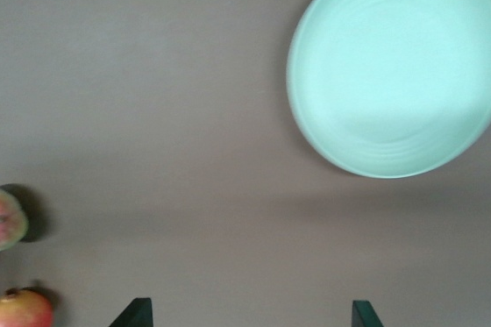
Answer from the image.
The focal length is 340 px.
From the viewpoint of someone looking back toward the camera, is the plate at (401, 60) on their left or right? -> Left.
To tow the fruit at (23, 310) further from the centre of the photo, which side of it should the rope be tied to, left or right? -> Left.
